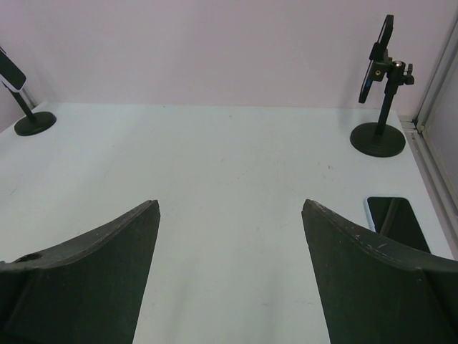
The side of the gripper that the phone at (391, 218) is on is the right.
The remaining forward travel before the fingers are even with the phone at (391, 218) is 0.153 metres.
